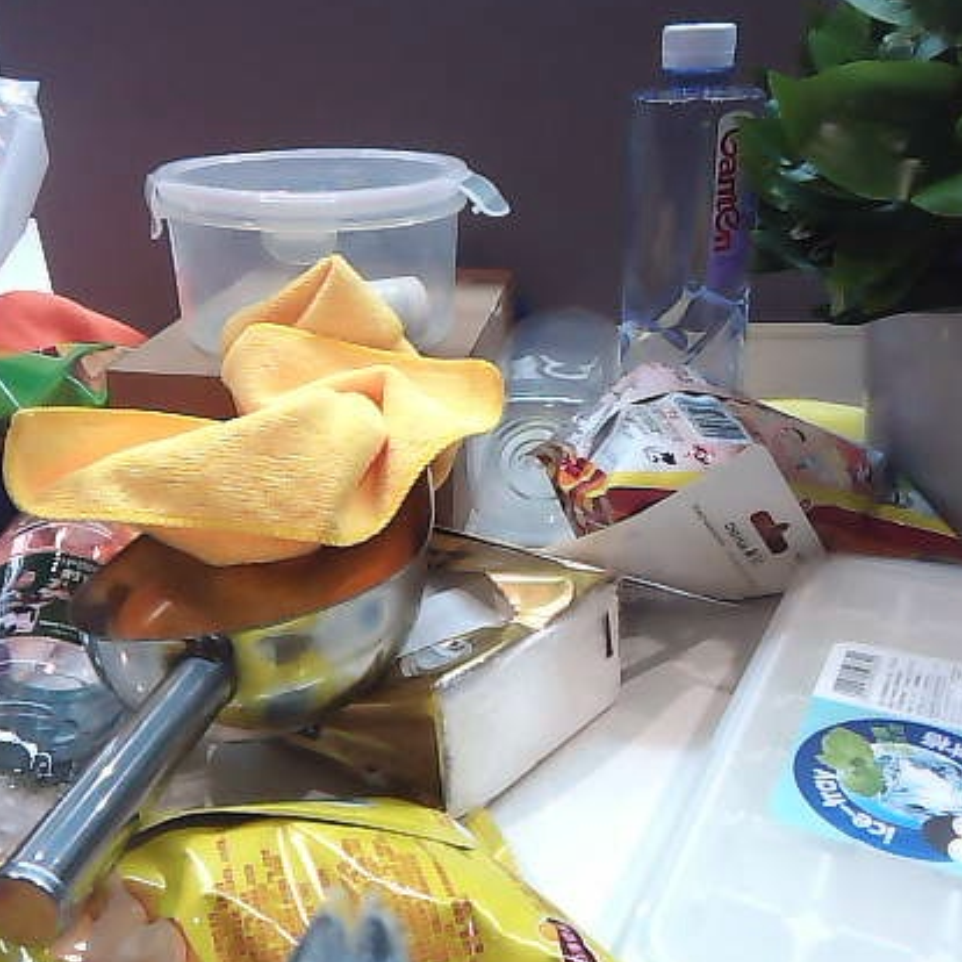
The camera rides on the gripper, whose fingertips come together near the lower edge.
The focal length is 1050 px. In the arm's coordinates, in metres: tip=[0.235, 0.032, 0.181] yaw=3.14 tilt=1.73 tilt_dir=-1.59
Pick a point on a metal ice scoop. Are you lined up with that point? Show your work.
Metal ice scoop: at (263, 633)
Going straight down, the gripper lands: below the picture
Error right in the picture ~ -0.054 m
Error up in the picture ~ 0.194 m
Picture right, in the arm's axes = (cos(yaw), sin(yaw)) = (cos(3.14), sin(3.14)) = (-1.000, 0.002)
Picture up, in the arm's axes = (-sin(yaw), cos(yaw)) = (-0.002, -1.000)
Move = error right * picture right + error up * picture up = -0.054 * (-1.000, 0.002) + 0.194 * (-0.002, -1.000) = (0.054, -0.194) m
Target = tip + move = (0.235, 0.032) + (0.054, -0.194) = (0.289, -0.162) m
Distance to move = sqrt(0.054**2 + (-0.194)**2) = 0.201 m
Lined up (within 0.02 m)? 0.201 >= 0.02, so no
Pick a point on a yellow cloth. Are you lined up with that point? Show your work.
Yellow cloth: at (263, 435)
Going straight down, the gripper lands: below the picture
Error right in the picture ~ -0.064 m
Error up in the picture ~ 0.285 m
Picture right, in the arm's axes = (cos(yaw), sin(yaw)) = (cos(3.14), sin(3.14)) = (-1.000, 0.002)
Picture up, in the arm's axes = (-sin(yaw), cos(yaw)) = (-0.002, -1.000)
Move = error right * picture right + error up * picture up = -0.064 * (-1.000, 0.002) + 0.285 * (-0.002, -1.000) = (0.063, -0.285) m
Target = tip + move = (0.235, 0.032) + (0.063, -0.285) = (0.298, -0.253) m
Distance to move = sqrt(0.063**2 + (-0.285)**2) = 0.292 m
Lined up (within 0.02 m)? 0.292 >= 0.02, so no
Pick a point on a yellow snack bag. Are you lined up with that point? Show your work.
Yellow snack bag: at (217, 949)
Going straight down, the gripper lands: below the picture
Error right in the picture ~ -0.055 m
Error up in the picture ~ 0.108 m
Picture right, in the arm's axes = (cos(yaw), sin(yaw)) = (cos(3.14), sin(3.14)) = (-1.000, 0.002)
Picture up, in the arm's axes = (-sin(yaw), cos(yaw)) = (-0.002, -1.000)
Move = error right * picture right + error up * picture up = -0.055 * (-1.000, 0.002) + 0.108 * (-0.002, -1.000) = (0.055, -0.108) m
Target = tip + move = (0.235, 0.032) + (0.055, -0.108) = (0.290, -0.076) m
Distance to move = sqrt(0.055**2 + (-0.108)**2) = 0.121 m
Lined up (within 0.02 m)? 0.121 >= 0.02, so no
